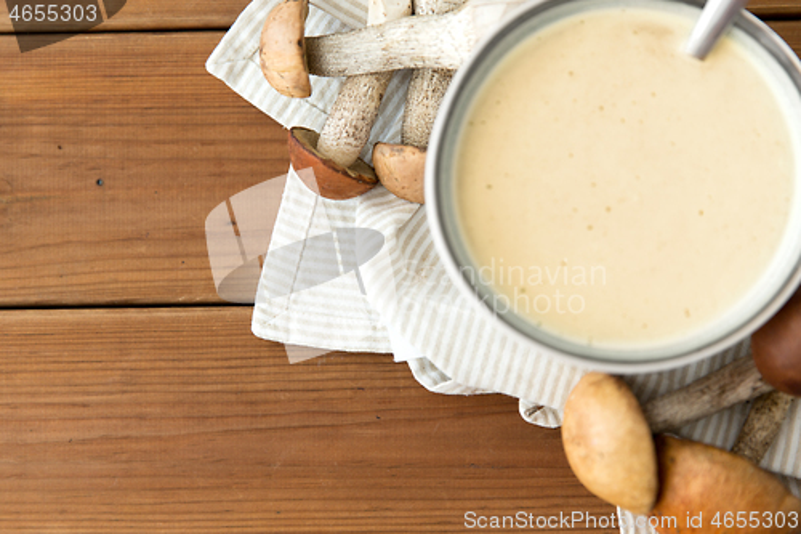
I need to know: is the spot at [351, 331] nearer the camera than the brown mushroom cap seen at [611, 443] is? nope
What is the depth value of the mushroom stem seen at [707, 395], in mm? 376 mm
In this picture, how far from the camera is the spot at [157, 318], in mm? 438 mm
Any idea how far the brown mushroom cap seen at [611, 443] is from the mushroom stem seen at [707, 395], in mm? 56 mm
Compute the depth of the spot at [44, 153] in camera coordinates. Measure in mm. 442 mm
